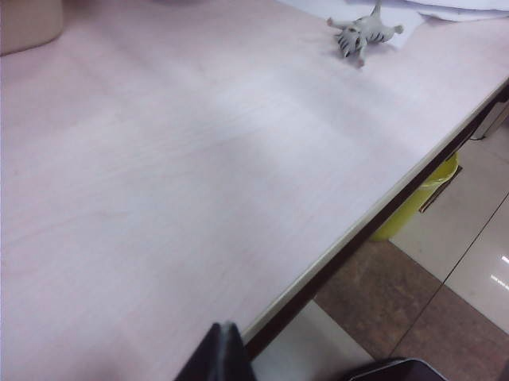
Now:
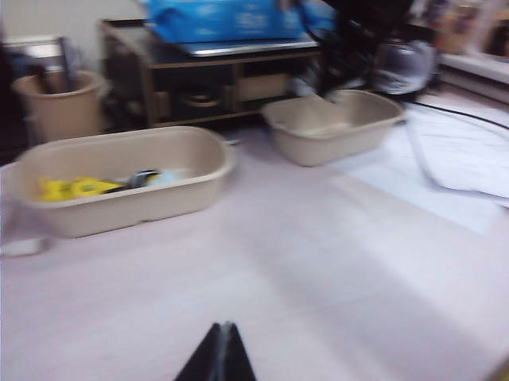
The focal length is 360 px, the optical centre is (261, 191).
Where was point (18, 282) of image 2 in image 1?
out of view
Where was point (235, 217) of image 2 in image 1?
[89, 49]
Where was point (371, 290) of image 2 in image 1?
[268, 121]
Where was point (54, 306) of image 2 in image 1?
out of view
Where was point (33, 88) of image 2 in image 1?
out of view
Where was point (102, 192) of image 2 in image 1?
out of view
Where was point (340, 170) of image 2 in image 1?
out of view
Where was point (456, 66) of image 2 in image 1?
out of view
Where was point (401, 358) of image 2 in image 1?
[299, 190]
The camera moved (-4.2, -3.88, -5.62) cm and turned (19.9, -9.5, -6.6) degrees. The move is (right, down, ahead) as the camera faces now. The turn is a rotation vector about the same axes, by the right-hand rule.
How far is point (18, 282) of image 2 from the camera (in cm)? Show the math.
Match in image 1: out of view, so can't triangulate
Depth by eye ~ 26.7 cm
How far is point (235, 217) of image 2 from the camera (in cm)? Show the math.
Match in image 1: (89, 49)
Lens distortion: small
With the camera's turn undone = (89, 49) rotated by (-19.9, 9.5, 6.6) degrees = (176, 172)
Disparity in x = 176 - 235 = -59 px
Pixels from centre = 176 - 261 = -85 px
Depth = (focal length * move right - pixels from centre * move ahead) / disparity = (360 * (-4.2) - (-85) * (-5.62)) / (-59) = (-1512 - 477.7) / (-59) = -1989.7 / (-59) = 33.7 cm
